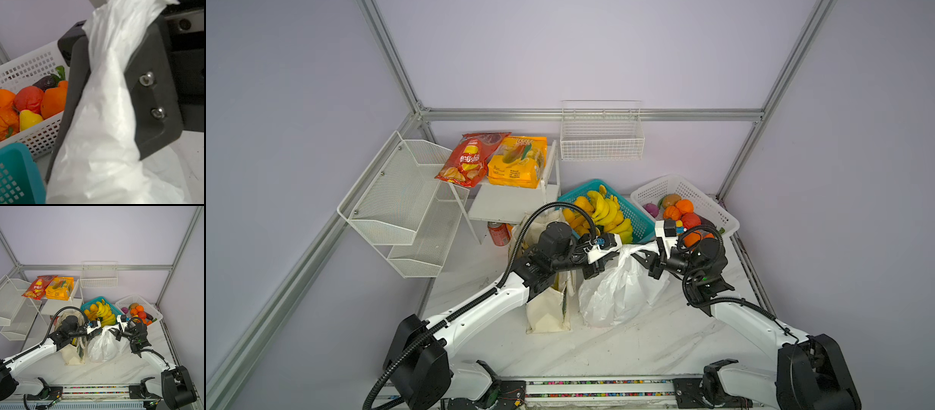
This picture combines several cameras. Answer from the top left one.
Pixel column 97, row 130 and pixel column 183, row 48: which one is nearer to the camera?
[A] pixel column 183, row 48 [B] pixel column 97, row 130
B
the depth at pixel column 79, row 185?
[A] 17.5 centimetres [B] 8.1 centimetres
B
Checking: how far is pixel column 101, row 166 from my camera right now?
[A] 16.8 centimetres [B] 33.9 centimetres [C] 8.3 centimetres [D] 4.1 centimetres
C
